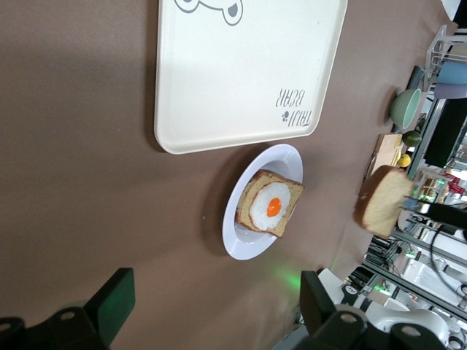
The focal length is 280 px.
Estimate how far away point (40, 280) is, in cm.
28.5
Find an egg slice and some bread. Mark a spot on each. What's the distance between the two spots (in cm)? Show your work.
Egg slice: at (270, 204), depth ≈ 49.1 cm
Bread: at (263, 178), depth ≈ 47.4 cm
Gap across the image ≈ 4.7 cm
Depth gap = 49.1 - 47.4 = 1.7 cm
Straight-line distance = √(gap across the image² + depth gap²) = √(4.7² + 1.7²) = 5.0 cm
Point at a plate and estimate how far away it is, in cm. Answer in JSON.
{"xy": [244, 243], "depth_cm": 50.1}
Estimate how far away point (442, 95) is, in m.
1.12
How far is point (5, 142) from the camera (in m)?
0.23
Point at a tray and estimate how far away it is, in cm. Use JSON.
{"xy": [244, 68], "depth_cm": 38.6}
